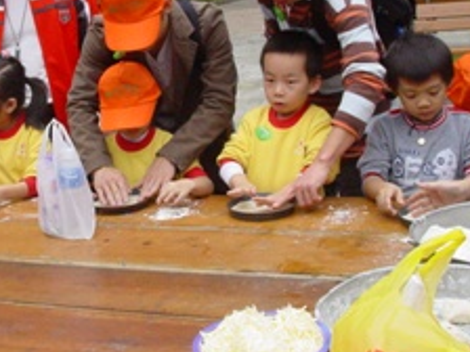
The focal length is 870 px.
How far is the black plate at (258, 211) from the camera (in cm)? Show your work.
Edge pixels: (228, 208), (293, 212)
True size ≈ 18.8 cm
Size in the image = √((293 − 228)² + (212 − 208)²) = 65 px
Depth = focal length × true size / size in the image = 870 × 18.8 / 65 = 251.6 cm
